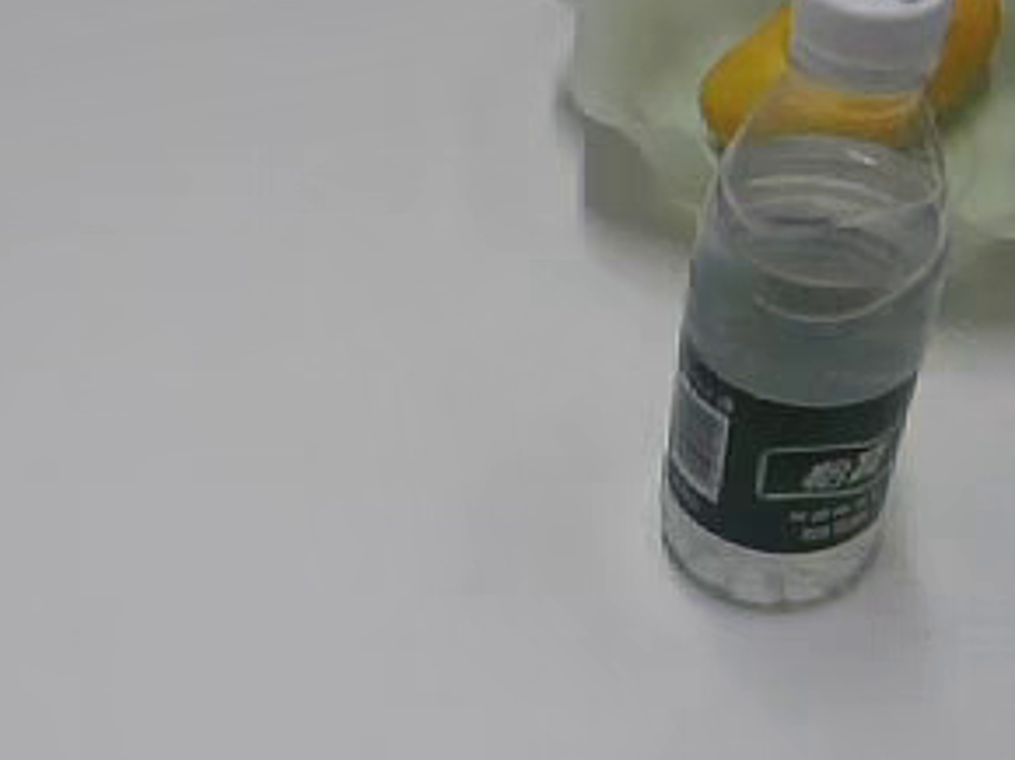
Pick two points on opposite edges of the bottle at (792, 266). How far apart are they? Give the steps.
Real size ~ 5.4 cm
Opposite edges: (699, 246), (935, 298)
Size in the image = sqrt((935 - 699)**2 + (298 - 246)**2) = 242 px
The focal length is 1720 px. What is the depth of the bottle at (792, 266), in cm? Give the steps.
Distance = focal length * real size / size in the image = 1720 * 5.4 / 242 = 38.4 cm
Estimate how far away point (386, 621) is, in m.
0.444
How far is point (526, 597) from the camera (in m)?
0.451
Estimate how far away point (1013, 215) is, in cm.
54.9
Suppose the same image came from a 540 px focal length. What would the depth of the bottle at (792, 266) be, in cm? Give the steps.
Distance = focal length * real size / size in the image = 540 * 5.4 / 242 = 12.0 cm
